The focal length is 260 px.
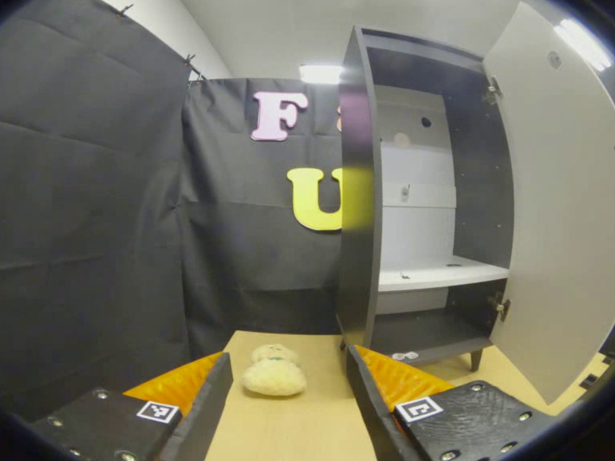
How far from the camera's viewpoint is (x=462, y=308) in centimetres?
64.9

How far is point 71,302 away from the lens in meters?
0.448

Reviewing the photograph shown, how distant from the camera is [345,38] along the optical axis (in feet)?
6.624

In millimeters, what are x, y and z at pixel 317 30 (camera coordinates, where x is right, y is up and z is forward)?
(191, 2365, 1886)

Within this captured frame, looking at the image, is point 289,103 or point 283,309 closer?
point 283,309

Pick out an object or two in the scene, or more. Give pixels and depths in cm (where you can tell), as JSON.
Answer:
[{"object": "table", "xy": [289, 447]}, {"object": "cream plush toy", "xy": [272, 376], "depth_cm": 49.3}, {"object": "dark grey cabinet", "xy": [360, 192], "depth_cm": 54.4}]

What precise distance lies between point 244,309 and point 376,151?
90.2 centimetres

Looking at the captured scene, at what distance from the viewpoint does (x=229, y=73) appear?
262.6 cm

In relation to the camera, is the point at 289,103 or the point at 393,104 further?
the point at 289,103

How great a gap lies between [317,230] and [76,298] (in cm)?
94.2

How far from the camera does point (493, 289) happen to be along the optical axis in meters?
0.512

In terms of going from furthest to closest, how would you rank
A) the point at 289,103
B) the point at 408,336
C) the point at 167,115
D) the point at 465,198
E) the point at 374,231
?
the point at 289,103 > the point at 167,115 > the point at 465,198 > the point at 408,336 > the point at 374,231

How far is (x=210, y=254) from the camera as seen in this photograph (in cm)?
100.9

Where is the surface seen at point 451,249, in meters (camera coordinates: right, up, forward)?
(0.480, -0.075, 0.748)

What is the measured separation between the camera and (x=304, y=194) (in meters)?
1.135

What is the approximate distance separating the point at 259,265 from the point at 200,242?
275 millimetres

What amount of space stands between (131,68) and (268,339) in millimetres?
1298

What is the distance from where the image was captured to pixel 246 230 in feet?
3.383
